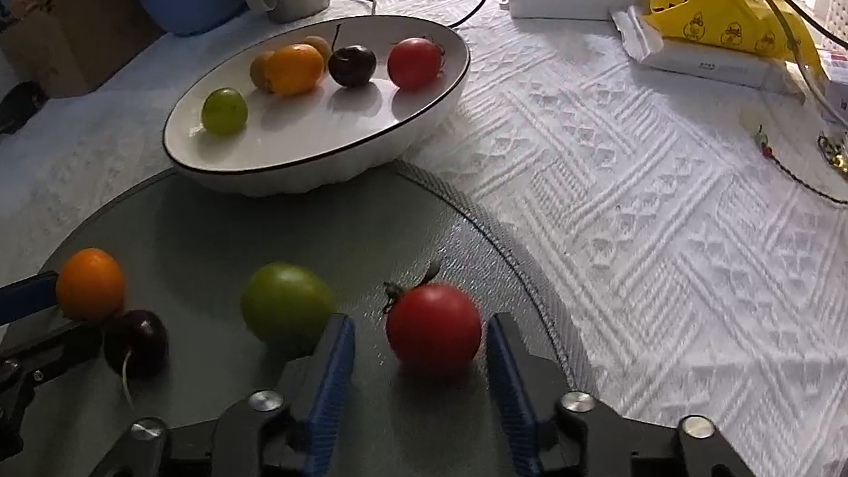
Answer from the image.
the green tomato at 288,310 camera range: 11.6 cm
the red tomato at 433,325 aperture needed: 2.7 cm
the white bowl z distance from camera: 21.4 cm
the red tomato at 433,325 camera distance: 11.0 cm
